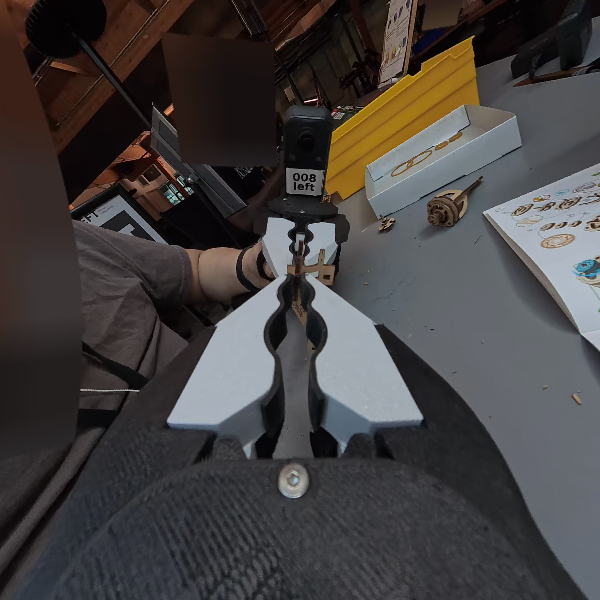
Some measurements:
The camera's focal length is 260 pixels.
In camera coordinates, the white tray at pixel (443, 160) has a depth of 30.8 cm.
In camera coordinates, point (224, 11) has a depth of 386.0 cm.
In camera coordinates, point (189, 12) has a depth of 377.3 cm.
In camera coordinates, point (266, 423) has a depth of 7.4 cm.
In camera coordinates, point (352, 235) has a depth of 38.2 cm.
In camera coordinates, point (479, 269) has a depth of 20.1 cm.
